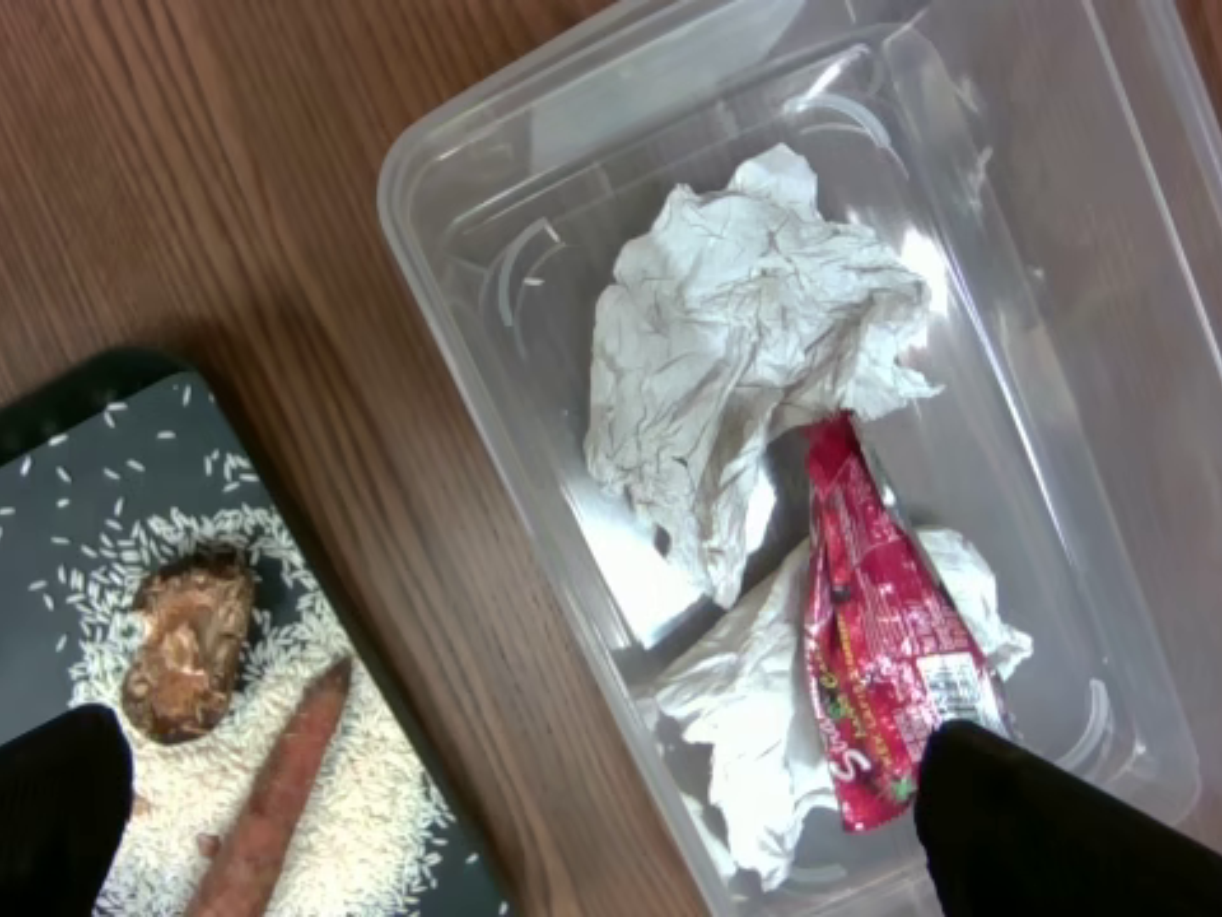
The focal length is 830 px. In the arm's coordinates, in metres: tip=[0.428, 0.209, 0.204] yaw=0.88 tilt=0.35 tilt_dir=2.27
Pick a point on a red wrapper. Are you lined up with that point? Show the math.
Red wrapper: pixel (899, 676)
Going straight down, the gripper lands at: (485, 485)
Error right in the picture ≈ 0.136 m
Error up in the picture ≈ -0.056 m
Picture right, in the arm's axes = (cos(yaw), sin(yaw)) = (cos(0.88), sin(0.88)) = (0.637, 0.771)
Picture up, in the arm's axes = (-sin(yaw), cos(yaw)) = (-0.771, 0.637)
Move = error right · picture right + error up · picture up = 0.136 · (0.637, 0.771) + (-0.056) · (-0.771, 0.637) = (0.130, 0.069) m
New position = tip + move = (0.428, 0.209) + (0.130, 0.069) = (0.558, 0.278) m
Distance to move = √(0.130² + 0.069²) = 0.147 m
Lined up (within 0.02 m)? 0.147 ≥ 0.02, so no
